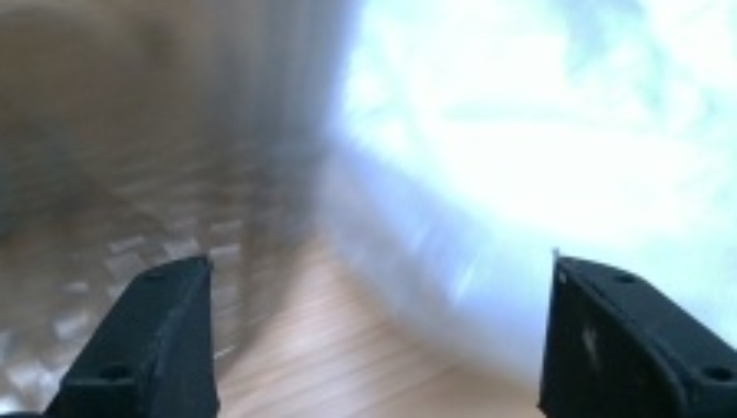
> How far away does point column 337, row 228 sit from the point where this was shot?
approximately 17.5 centimetres
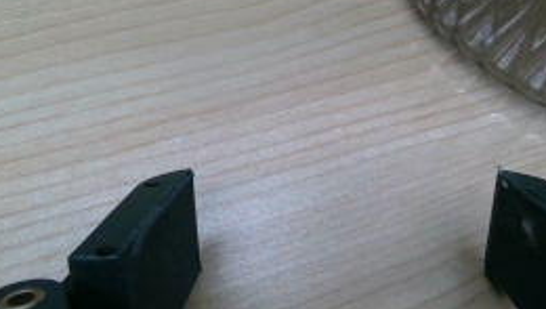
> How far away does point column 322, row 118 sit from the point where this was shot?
approximately 12.6 centimetres
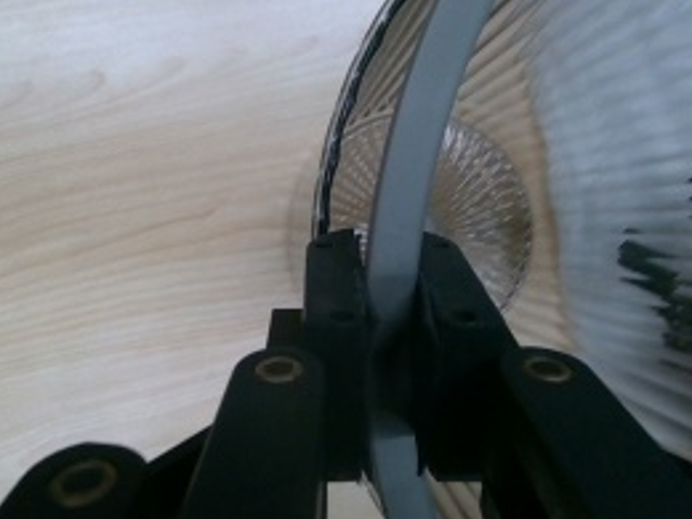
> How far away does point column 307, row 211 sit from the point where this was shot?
approximately 37.5 centimetres
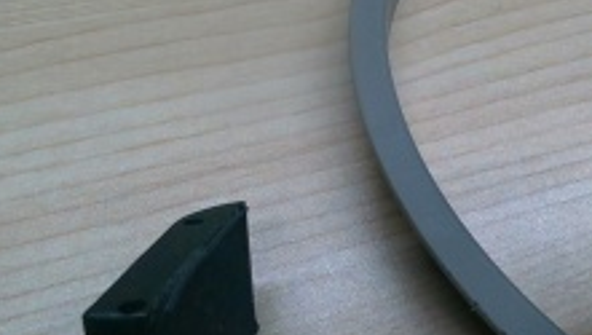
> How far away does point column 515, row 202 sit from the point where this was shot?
approximately 11.5 centimetres
